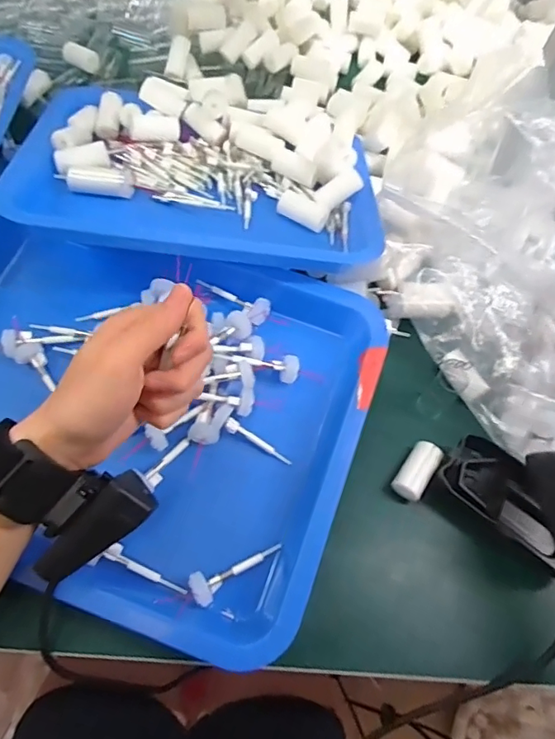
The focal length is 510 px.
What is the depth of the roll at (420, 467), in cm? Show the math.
Edges: (434, 443), (401, 498)
Physical span ≈ 4.7 cm
Apparent span = √((434 - 401)² + (498 - 443)²) = 64 px
Distance from the camera = focal length × physical span / apparent span = 510 × 4.7 / 64 = 37.5 cm
